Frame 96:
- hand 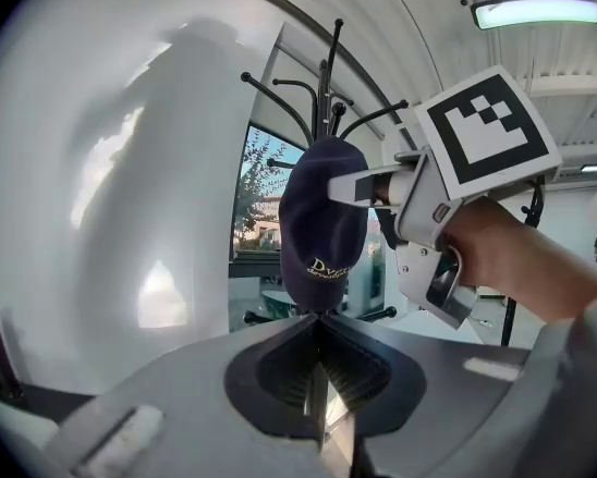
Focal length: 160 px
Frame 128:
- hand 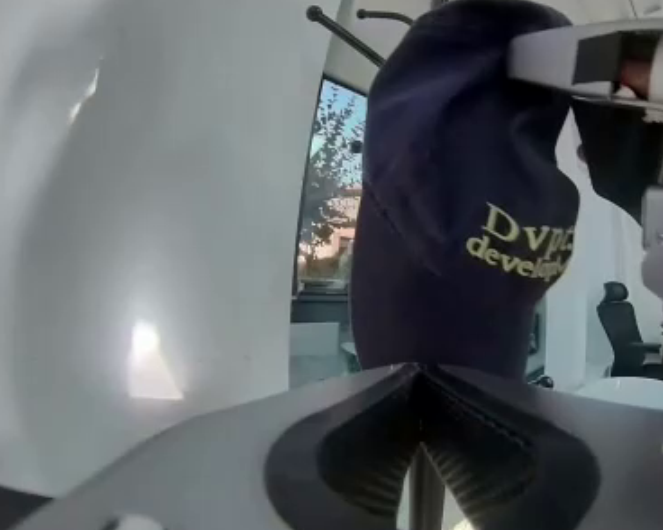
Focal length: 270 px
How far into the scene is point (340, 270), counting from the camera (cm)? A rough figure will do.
82
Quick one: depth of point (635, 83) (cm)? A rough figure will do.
4
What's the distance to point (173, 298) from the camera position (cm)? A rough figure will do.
41
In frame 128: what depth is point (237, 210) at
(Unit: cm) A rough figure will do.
45
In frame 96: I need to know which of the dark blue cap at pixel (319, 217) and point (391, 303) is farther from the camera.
point (391, 303)
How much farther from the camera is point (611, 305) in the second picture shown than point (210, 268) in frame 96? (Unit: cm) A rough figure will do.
97
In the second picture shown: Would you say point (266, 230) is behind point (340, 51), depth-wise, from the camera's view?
No
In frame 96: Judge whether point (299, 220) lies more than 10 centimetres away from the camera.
Yes
